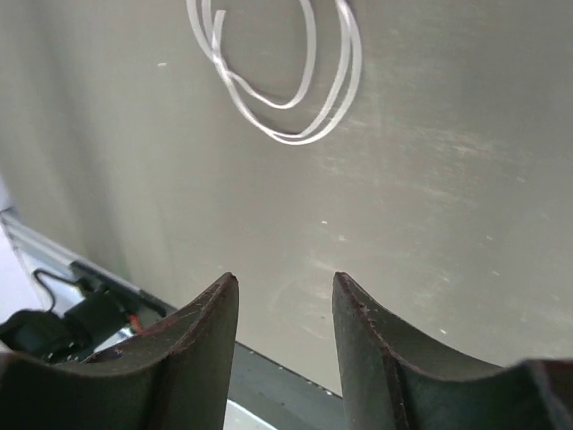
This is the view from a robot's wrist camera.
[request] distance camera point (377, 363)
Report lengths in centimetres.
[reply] Point (377, 363) sits about 7.2 centimetres away.
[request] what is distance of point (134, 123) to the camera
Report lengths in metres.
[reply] About 0.350 metres from the camera.
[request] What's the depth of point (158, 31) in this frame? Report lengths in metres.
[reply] Its depth is about 0.284 metres.
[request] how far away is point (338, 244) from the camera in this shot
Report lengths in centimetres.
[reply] The camera is 28.2 centimetres from point (338, 244).
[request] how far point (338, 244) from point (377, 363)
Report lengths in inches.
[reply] The distance is about 8.3 inches.
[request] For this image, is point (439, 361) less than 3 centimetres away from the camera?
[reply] No
